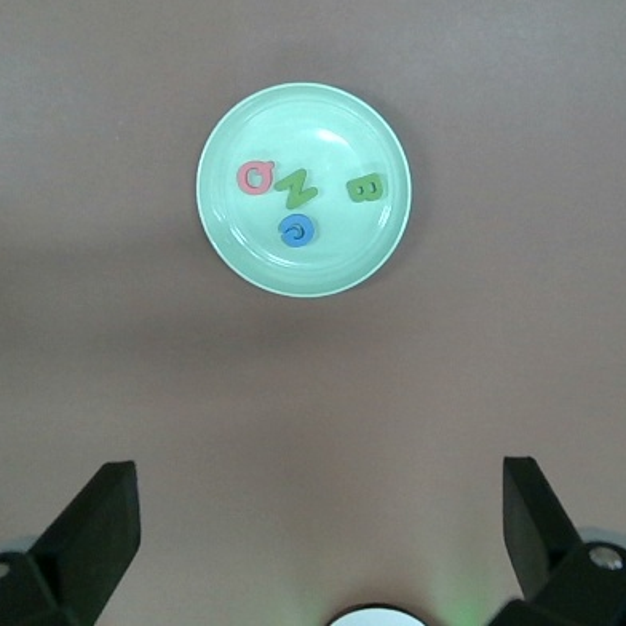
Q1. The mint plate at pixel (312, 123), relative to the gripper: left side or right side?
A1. left

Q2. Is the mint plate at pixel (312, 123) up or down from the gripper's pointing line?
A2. up

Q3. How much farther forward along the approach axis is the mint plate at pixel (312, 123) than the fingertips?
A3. about 43.0 cm

